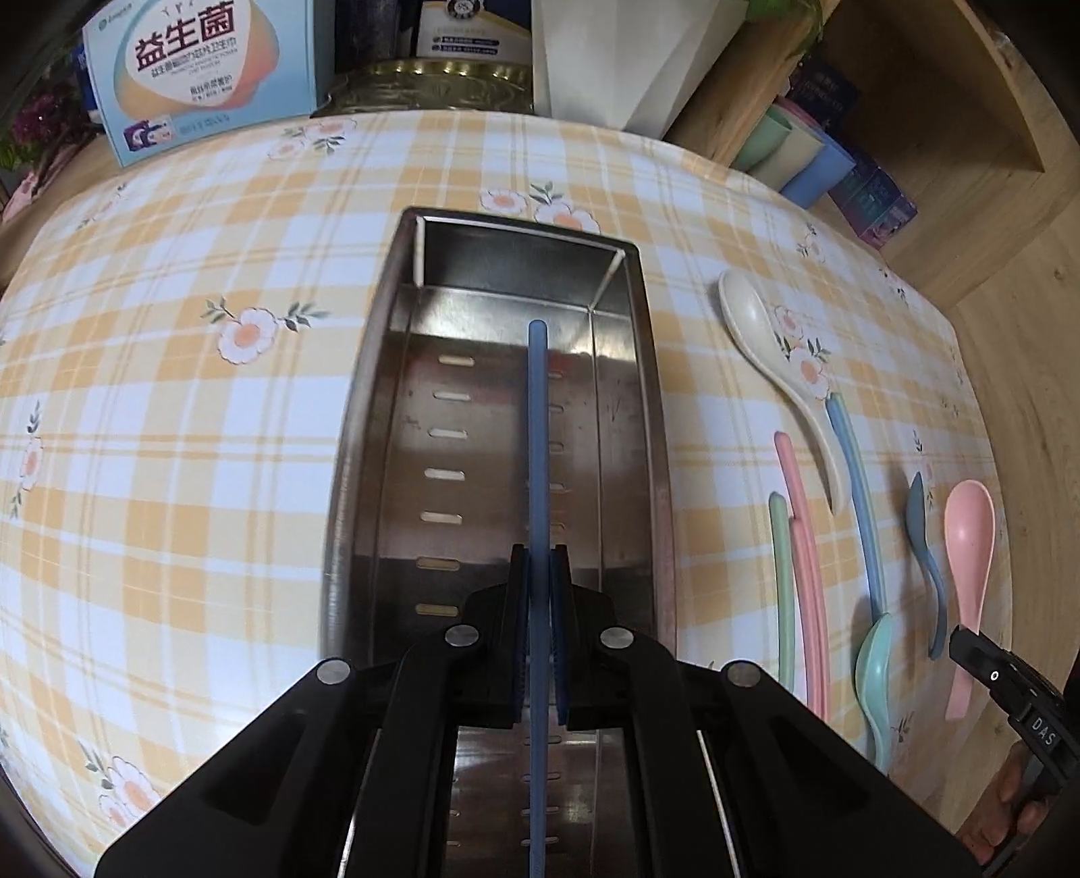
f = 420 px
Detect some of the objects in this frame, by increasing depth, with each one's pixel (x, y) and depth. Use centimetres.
metal tray: [429, 503]; 14.3 cm
pink chopstick: [809, 584]; 16.6 cm
green chopstick: [778, 507]; 17.7 cm
white spoon: [745, 315]; 19.8 cm

